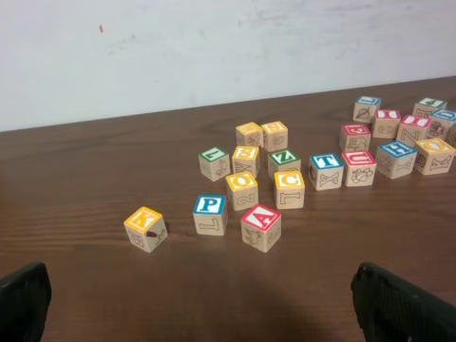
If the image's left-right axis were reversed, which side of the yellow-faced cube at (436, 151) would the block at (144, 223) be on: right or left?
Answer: Right.
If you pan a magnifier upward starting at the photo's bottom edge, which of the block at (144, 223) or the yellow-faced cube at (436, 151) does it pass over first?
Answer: The block.
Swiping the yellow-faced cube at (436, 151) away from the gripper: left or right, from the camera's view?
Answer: Right.
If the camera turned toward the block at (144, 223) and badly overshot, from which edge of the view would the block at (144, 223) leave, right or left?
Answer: Right.
